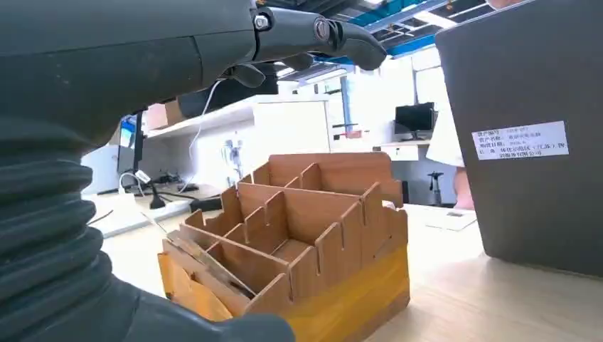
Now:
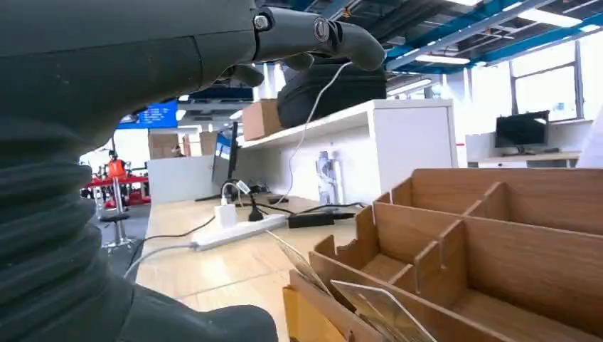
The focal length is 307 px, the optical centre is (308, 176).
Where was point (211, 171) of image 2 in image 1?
[116, 162]
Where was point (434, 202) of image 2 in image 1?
[283, 180]
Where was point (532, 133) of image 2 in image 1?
[423, 121]
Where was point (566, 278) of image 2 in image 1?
[328, 221]
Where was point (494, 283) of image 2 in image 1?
[300, 232]
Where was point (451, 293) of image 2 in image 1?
[275, 242]
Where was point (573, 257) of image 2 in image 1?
[329, 208]
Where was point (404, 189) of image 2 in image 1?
[263, 171]
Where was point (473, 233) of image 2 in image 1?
[288, 199]
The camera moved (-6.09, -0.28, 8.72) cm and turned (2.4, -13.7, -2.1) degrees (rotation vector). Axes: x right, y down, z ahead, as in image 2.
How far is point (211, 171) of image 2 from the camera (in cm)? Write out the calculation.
In image 1: (116, 162)
Lens distortion: small
With the camera's turn undone = (116, 162) rotated by (-2.4, 13.7, 2.1) degrees = (207, 171)
Parallax in x = 207 - 211 = -4 px, too small to triangulate
Depth: about 161.0 cm
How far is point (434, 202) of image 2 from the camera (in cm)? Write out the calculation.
In image 1: (283, 180)
Lens distortion: small
With the camera's turn undone = (283, 180) rotated by (-2.4, 13.7, 2.1) degrees = (357, 193)
Parallax in x = 357 - 434 = -77 px
Pixels from centre = 357 - 308 = 49 px
Depth = (focal length * move right - pixels from centre * move ahead) / parallax = (307 * (-6.09) - 49 * 8.72) / (-77) = (-1869.63 - 427.28) / (-77) = -2296.91 / (-77) = 29.8 cm
